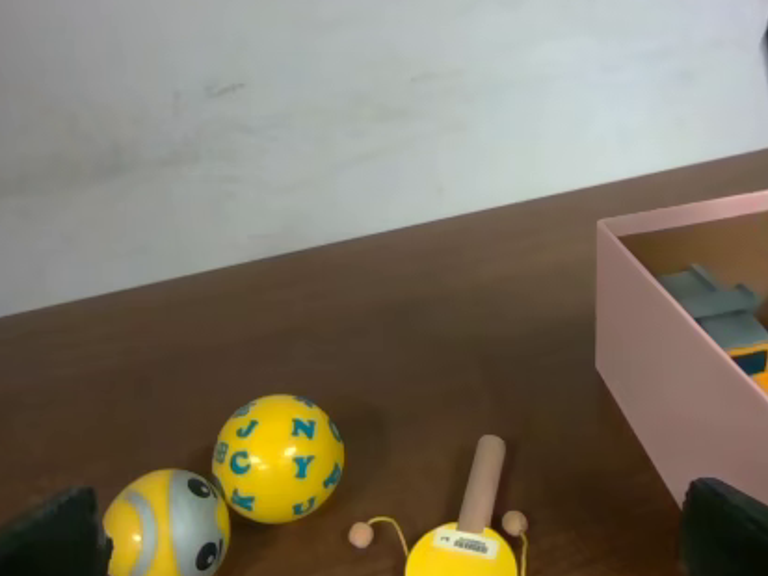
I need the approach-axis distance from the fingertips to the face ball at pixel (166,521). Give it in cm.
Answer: Approx. 12.1 centimeters
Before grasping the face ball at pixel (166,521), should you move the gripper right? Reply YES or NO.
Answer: NO
